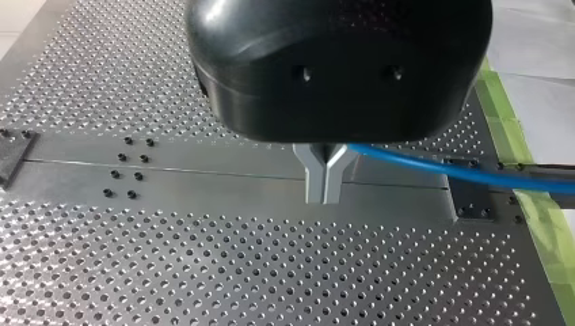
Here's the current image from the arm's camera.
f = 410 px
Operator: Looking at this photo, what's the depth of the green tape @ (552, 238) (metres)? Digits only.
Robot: 0.520
